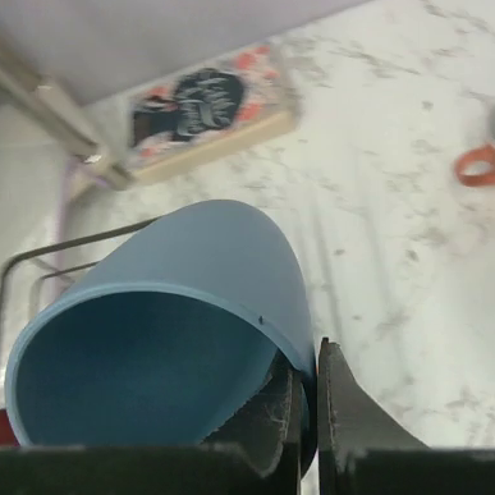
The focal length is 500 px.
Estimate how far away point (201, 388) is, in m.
0.178
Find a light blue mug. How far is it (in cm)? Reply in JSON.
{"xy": [149, 353], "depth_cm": 17.4}
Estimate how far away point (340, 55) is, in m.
0.593
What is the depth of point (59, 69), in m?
0.635
